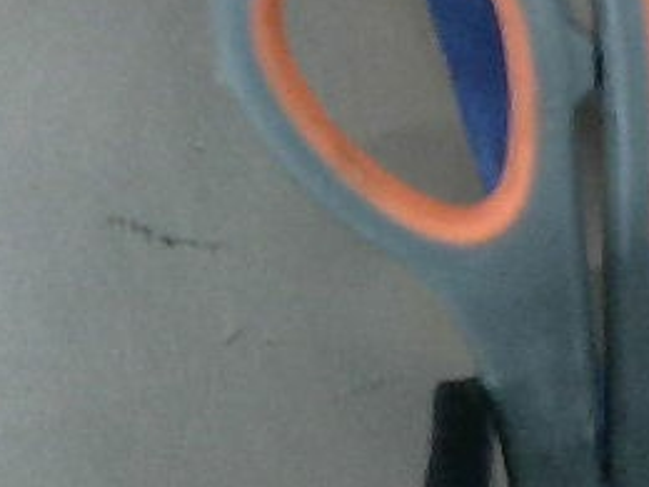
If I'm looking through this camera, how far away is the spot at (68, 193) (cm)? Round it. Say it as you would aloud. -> Eighteen centimetres
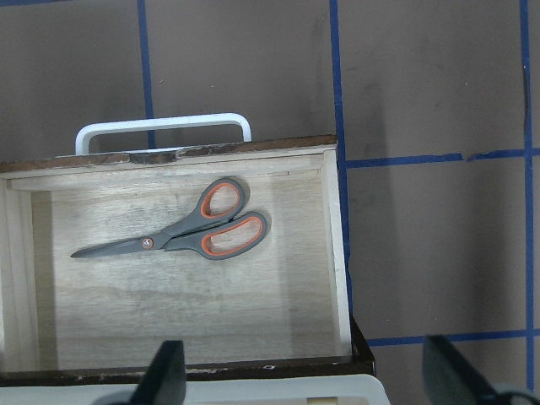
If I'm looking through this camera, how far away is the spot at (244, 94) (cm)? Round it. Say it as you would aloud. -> Forty-nine centimetres
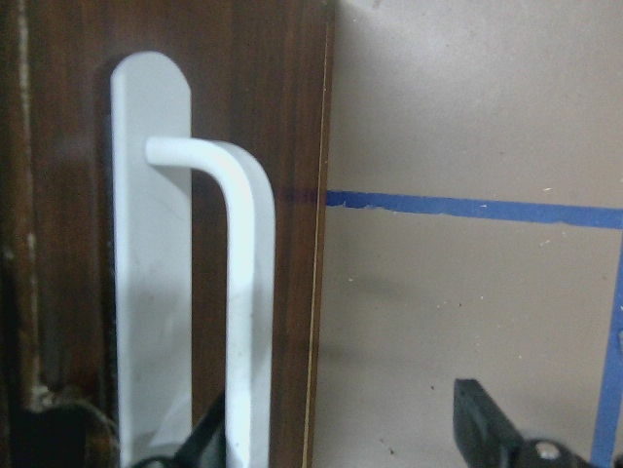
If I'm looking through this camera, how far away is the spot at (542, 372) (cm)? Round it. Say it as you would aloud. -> Twenty-four centimetres
